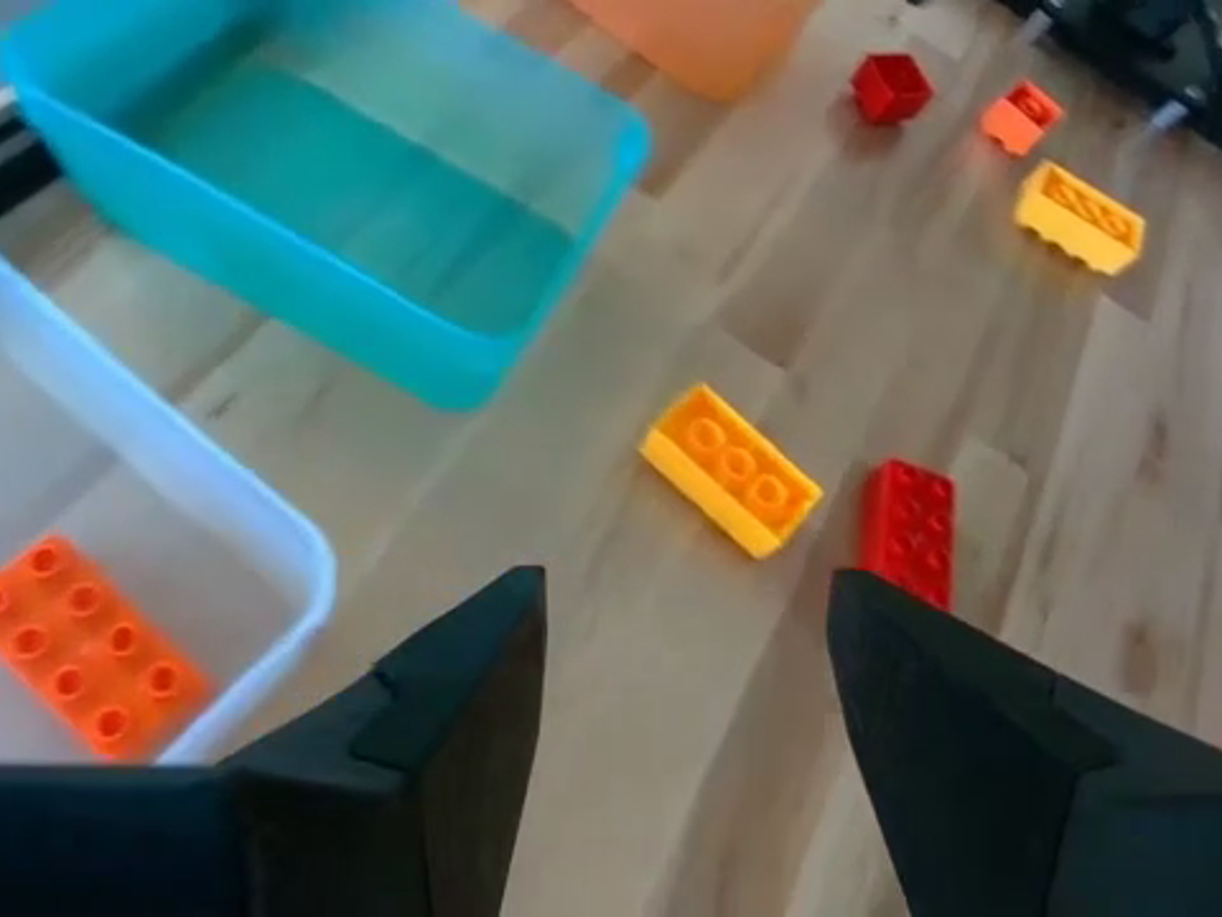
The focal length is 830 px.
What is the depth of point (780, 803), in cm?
28.6
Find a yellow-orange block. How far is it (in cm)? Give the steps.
Pixel: (709, 449)
Endpoints: (665, 412), (793, 528)
Span in the image = √((793 − 665)² + (528 − 412)²) = 173 px
Actual span ≈ 6.6 cm
Depth = focal length × actual span ÷ span in the image = 830 × 6.6 ÷ 173 = 31.7 cm
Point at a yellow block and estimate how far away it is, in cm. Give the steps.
Pixel: (1083, 220)
Endpoints: (1022, 185), (1138, 254)
Span in the image = √((1138 − 1022)² + (254 − 185)²) = 135 px
Actual span ≈ 7.2 cm
Depth = focal length × actual span ÷ span in the image = 830 × 7.2 ÷ 135 = 44.3 cm
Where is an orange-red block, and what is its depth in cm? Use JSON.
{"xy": [64, 627], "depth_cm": 22.8}
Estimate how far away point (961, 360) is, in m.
0.40
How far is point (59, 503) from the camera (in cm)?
26.0
